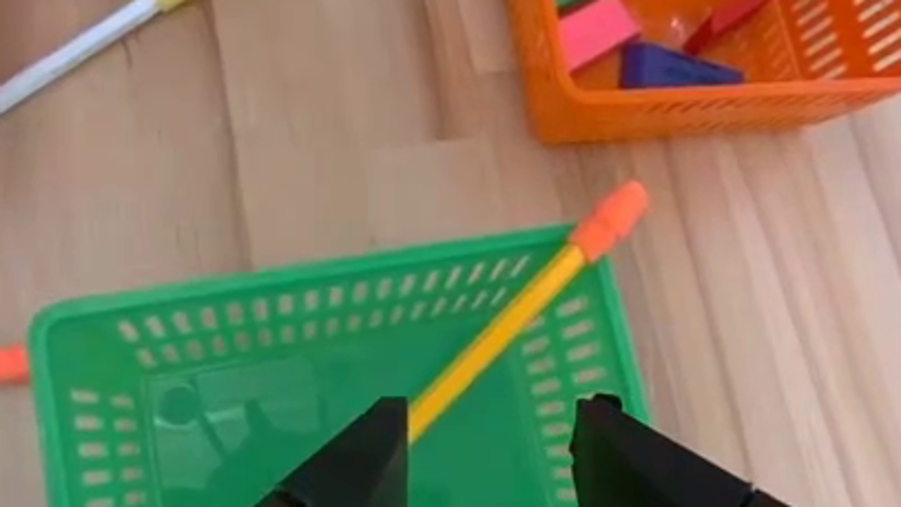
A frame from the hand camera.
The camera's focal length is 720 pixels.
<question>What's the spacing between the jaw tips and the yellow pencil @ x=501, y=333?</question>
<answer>About 94 mm.</answer>
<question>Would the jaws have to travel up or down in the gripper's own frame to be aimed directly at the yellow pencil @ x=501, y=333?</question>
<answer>Down.</answer>
